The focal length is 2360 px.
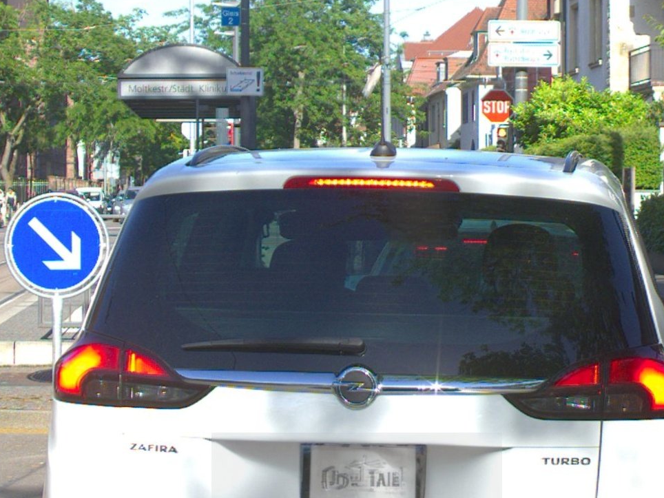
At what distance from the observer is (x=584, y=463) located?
5795mm

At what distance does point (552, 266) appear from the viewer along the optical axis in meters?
5.86

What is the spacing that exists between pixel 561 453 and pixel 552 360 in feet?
0.78

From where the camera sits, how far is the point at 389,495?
5831 millimetres

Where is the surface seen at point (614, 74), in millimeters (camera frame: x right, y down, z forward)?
(8366, -5126, 69787)

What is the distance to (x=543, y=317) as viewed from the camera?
19.3ft

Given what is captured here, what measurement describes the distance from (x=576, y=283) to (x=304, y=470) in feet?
2.72

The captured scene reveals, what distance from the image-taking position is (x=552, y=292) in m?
5.89

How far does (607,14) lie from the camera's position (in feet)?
233

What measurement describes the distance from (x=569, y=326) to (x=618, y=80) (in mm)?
63769

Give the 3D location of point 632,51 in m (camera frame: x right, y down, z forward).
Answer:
(8.52, -5.57, 66.73)

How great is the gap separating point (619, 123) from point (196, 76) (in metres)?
20.2

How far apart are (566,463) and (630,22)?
203ft

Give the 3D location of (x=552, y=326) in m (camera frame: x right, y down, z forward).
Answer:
(0.55, 0.19, 5.86)

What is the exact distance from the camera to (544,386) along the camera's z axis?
5.83 metres

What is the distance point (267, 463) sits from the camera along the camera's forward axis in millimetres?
5916

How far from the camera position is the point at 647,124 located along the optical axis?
5691cm
